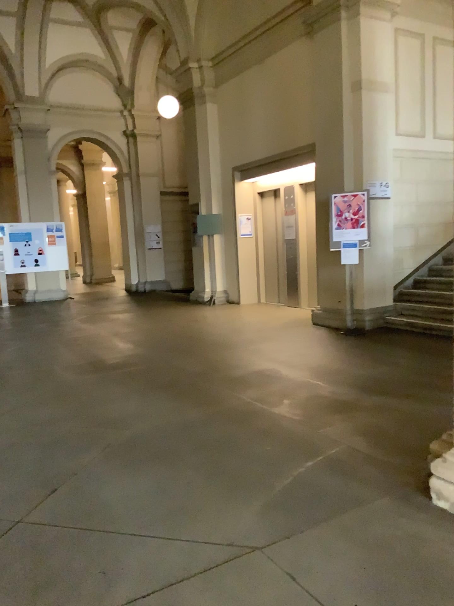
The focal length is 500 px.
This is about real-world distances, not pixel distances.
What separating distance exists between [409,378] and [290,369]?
106 centimetres

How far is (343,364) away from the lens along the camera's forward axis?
479 centimetres

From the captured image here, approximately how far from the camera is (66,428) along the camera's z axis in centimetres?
351

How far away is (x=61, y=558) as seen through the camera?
2.05 metres

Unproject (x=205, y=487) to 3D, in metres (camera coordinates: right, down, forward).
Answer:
(-0.10, 0.98, 2.59)

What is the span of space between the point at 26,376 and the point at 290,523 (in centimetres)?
350

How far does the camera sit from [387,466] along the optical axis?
270cm

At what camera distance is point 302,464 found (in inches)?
110

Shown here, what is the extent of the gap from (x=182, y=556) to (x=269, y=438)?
1.25 metres

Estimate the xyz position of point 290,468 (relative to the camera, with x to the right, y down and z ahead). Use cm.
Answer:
(36, 94, 275)

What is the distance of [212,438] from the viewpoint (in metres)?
3.23

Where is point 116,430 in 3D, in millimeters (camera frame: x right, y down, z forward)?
(-750, 915, 3422)

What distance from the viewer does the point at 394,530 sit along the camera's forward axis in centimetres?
213

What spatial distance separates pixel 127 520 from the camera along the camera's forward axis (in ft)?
7.57

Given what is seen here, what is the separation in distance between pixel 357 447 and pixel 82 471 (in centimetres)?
159

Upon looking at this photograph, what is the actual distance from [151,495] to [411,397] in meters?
2.16

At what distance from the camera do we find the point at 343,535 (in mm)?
2109
